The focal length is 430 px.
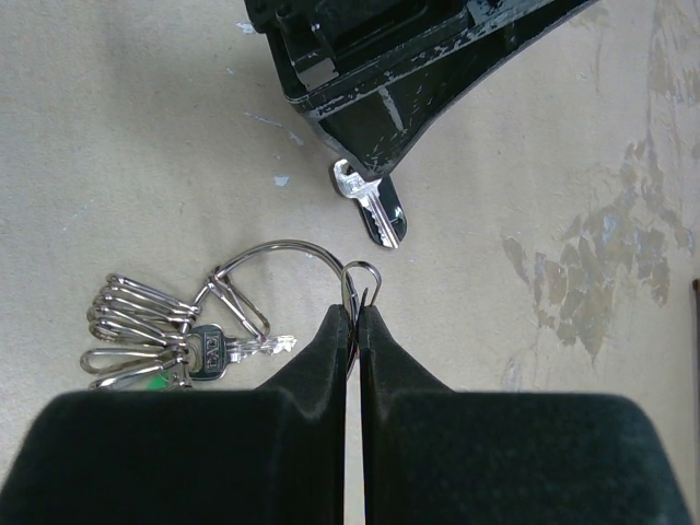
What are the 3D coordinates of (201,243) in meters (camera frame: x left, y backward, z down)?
(0.069, -0.190, -0.011)

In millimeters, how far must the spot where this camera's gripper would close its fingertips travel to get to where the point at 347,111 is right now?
69

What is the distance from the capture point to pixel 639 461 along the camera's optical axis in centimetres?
3.1

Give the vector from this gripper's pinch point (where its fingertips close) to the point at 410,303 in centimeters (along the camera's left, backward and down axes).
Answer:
(-3.0, -8.6, 0.4)

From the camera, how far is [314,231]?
212mm

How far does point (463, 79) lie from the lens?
0.139m

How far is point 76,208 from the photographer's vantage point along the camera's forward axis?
0.170 metres

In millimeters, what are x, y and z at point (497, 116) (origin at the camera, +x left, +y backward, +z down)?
(-85, -259, -92)

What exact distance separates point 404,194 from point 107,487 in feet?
0.704

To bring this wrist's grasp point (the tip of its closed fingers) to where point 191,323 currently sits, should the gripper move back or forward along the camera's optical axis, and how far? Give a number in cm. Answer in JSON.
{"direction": "forward", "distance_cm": 3.8}

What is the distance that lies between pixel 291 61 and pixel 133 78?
0.107 meters

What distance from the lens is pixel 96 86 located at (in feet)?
0.565

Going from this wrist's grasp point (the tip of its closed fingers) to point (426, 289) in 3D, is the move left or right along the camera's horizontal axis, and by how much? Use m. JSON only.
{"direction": "right", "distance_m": 0.039}

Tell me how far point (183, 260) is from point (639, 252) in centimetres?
31.6

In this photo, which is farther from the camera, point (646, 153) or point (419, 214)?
point (646, 153)

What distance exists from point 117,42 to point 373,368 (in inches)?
6.91

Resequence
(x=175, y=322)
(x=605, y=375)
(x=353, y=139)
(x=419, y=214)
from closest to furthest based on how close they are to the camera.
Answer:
(x=353, y=139)
(x=175, y=322)
(x=419, y=214)
(x=605, y=375)

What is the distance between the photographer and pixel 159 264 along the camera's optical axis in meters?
0.183

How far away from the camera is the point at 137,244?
0.180 m

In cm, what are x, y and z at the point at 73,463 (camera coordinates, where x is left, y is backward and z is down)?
(2.1, -3.1, 1.4)

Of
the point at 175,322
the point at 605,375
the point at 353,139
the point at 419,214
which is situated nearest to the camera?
the point at 353,139

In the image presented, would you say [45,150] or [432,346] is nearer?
[45,150]

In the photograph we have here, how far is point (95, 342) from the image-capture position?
0.174 m

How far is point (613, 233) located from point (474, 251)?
0.415ft

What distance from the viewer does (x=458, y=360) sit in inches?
9.84

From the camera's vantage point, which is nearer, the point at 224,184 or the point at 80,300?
the point at 80,300

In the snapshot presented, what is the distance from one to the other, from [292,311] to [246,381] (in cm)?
3.9
